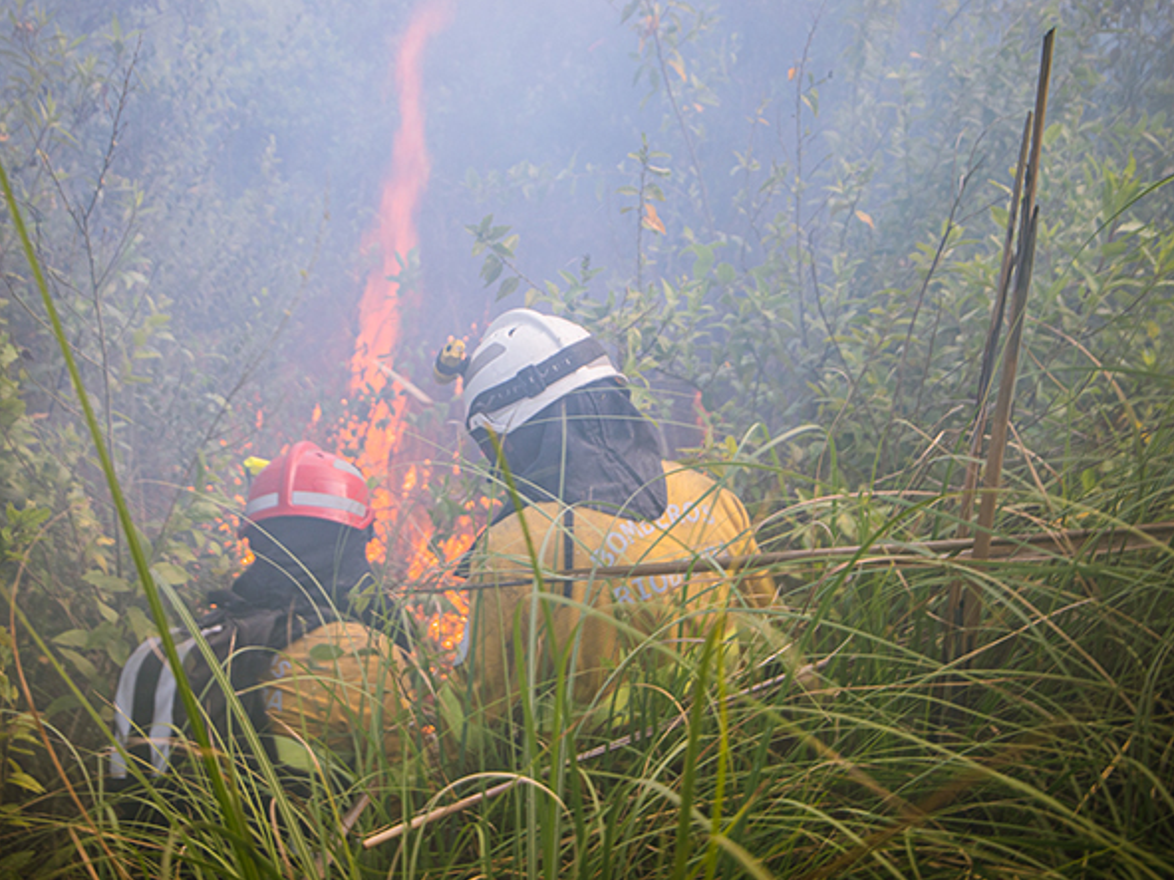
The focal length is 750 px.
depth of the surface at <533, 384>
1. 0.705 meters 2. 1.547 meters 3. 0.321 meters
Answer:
2
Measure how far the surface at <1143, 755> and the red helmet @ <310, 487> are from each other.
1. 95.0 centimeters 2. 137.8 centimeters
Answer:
2
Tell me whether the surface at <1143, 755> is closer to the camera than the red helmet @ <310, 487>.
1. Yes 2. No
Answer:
1
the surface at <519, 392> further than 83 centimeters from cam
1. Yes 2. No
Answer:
1
